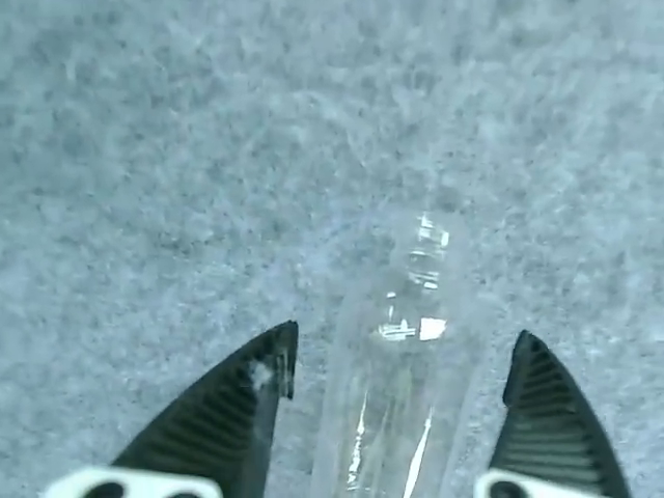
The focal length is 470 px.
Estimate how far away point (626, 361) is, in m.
0.155
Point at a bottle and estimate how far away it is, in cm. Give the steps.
Pixel: (407, 353)
Edge pixels: (332, 348), (477, 370)
Apparent span = sqrt((477 - 332)**2 + (370 - 348)**2) = 147 px
True span ~ 4.9 cm
Distance from the camera = focal length * true span / apparent span = 470 * 4.9 / 147 = 15.7 cm
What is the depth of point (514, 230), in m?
0.140
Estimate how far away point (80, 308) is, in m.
0.147
